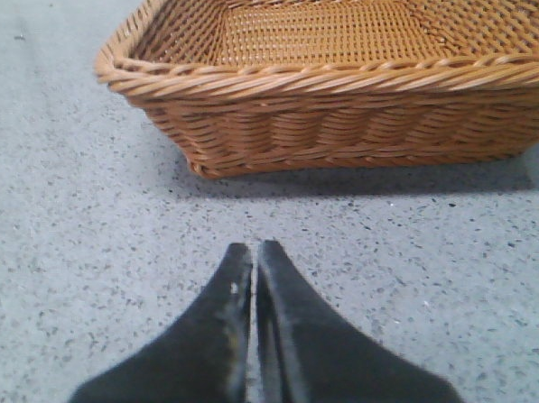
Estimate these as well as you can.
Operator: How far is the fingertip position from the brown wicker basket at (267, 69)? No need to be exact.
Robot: Around 0.09m.
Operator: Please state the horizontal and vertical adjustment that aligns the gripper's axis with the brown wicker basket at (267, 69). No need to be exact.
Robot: Right by 0.01m, up by 0.05m.
